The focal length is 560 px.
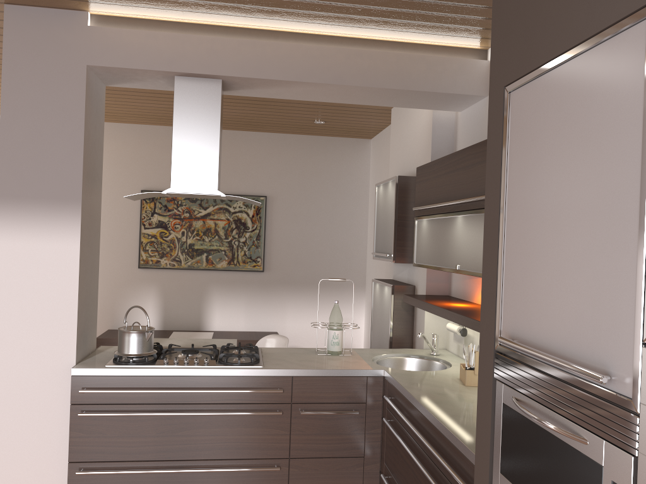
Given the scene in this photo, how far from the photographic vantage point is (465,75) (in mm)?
3124

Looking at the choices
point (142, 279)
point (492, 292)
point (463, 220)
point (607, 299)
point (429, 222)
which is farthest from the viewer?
point (142, 279)

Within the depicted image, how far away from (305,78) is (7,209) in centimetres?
166

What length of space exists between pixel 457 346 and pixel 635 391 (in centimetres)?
244

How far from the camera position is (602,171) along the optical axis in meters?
1.17

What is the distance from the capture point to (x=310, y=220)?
597 centimetres

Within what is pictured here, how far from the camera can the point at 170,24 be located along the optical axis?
292cm

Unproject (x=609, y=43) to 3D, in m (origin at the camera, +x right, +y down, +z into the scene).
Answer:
(0.60, -0.41, 1.17)

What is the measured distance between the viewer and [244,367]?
292 centimetres

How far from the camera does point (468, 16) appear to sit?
2.72m

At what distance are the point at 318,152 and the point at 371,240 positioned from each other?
1096mm

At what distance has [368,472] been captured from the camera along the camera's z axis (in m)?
2.98

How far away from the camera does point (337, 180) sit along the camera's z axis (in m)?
6.00

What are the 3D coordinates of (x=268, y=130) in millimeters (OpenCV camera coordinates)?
(-562, -1152, 5757)

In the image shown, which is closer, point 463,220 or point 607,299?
point 607,299

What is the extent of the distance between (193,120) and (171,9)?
55 centimetres

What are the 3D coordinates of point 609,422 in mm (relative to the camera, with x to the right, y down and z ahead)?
(570, 359, 1112)

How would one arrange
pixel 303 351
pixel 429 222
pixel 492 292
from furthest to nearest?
pixel 303 351, pixel 429 222, pixel 492 292

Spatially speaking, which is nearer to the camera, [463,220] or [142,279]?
[463,220]

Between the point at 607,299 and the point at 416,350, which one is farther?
the point at 416,350

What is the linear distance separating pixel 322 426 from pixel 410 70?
1981 mm

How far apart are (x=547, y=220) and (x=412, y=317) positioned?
2.53m

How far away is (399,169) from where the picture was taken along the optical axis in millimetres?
4341
